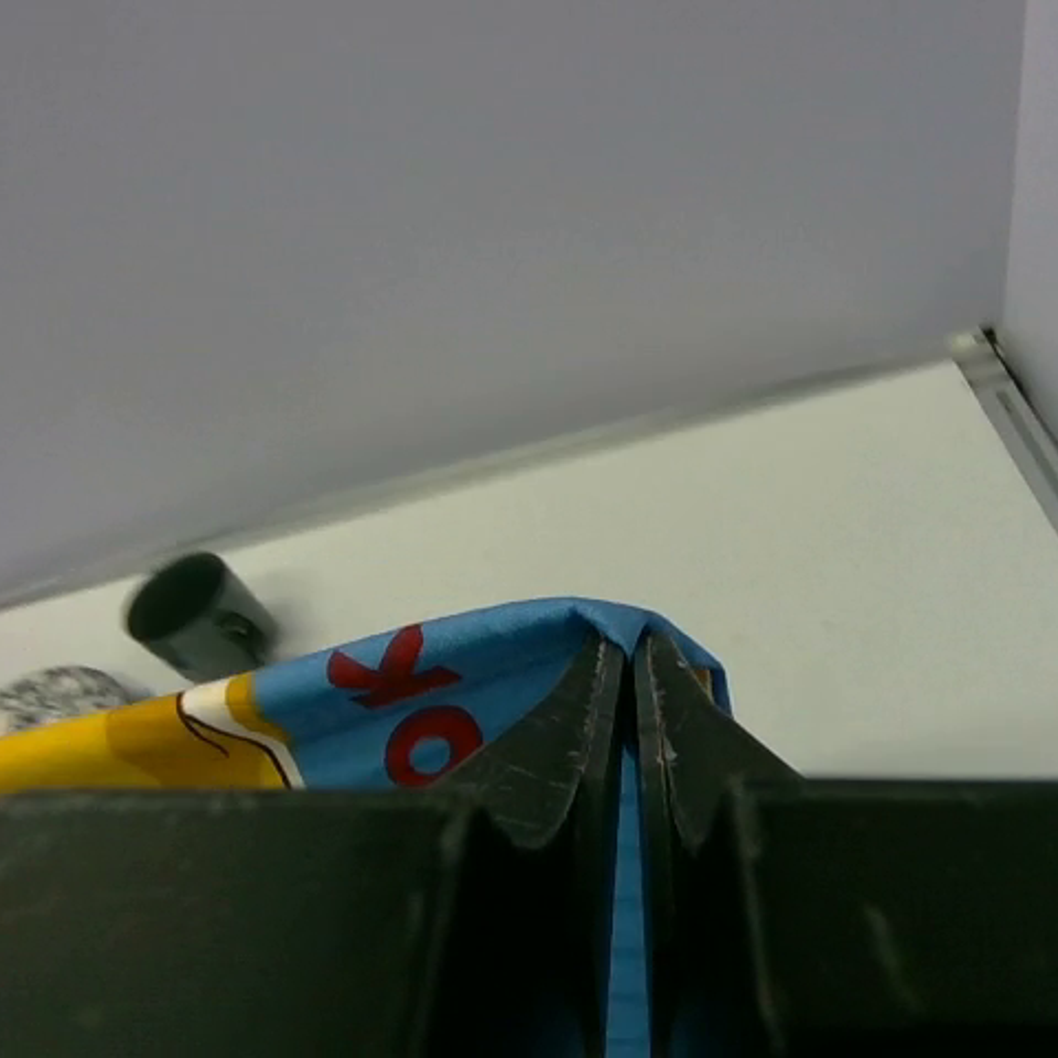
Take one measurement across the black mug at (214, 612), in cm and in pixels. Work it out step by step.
True size ≈ 8.2 cm
Endpoints: (166, 661), (242, 585)
Size in the image = √((242 - 166)² + (661 - 585)²) = 107 px
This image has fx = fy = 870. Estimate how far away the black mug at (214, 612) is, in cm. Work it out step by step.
Distance from the camera = focal length × true size / size in the image = 870 × 8.2 / 107 = 66.7 cm
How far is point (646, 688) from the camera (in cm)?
11.2
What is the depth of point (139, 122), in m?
0.580
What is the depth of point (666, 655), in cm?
12.3
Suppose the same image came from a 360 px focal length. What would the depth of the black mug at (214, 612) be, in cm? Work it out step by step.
Distance from the camera = focal length × true size / size in the image = 360 × 8.2 / 107 = 27.6 cm
